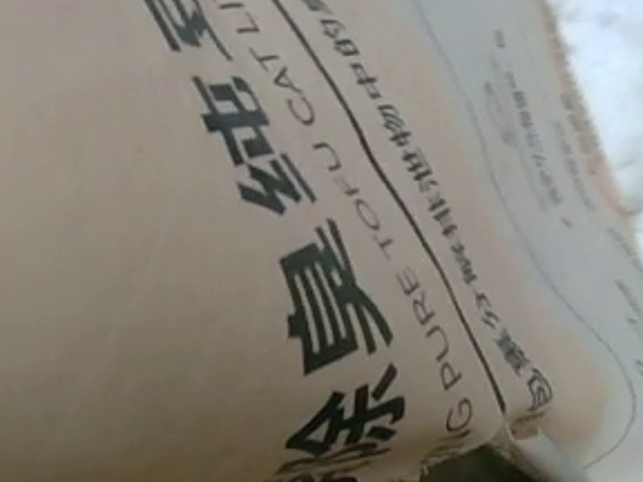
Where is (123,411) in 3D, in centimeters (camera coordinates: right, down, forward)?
(-1.6, 1.4, 6.9)

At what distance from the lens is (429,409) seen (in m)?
0.087

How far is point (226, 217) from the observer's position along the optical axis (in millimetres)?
75

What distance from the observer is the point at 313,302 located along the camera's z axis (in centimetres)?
7.8

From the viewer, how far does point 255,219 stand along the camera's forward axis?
7.6cm

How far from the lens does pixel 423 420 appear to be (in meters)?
0.087

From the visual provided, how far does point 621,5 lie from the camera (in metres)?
0.265

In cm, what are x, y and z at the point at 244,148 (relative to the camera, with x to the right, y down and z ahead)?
(-0.7, -0.8, 7.9)

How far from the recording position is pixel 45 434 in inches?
2.59

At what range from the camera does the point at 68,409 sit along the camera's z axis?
6.6cm

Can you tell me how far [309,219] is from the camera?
0.263ft
